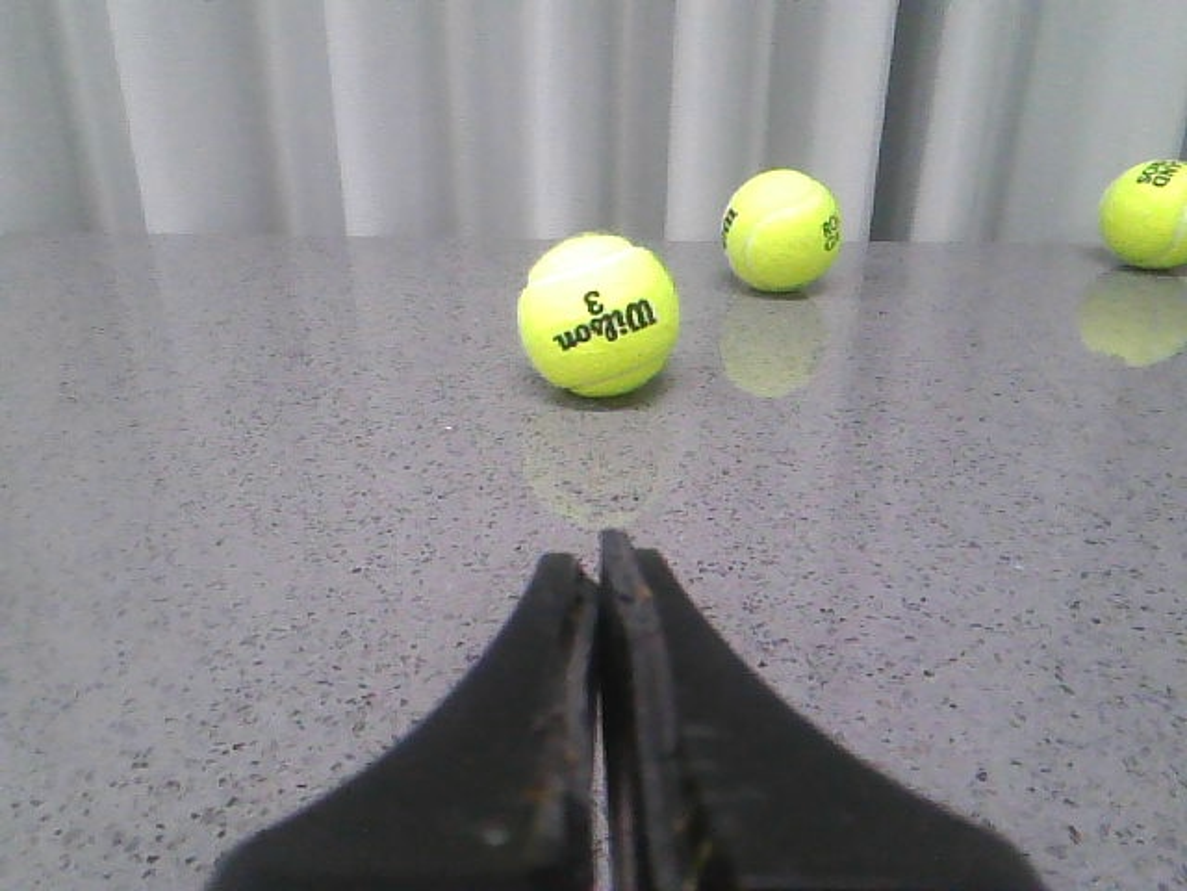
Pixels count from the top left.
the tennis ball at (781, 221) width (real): 60 mm
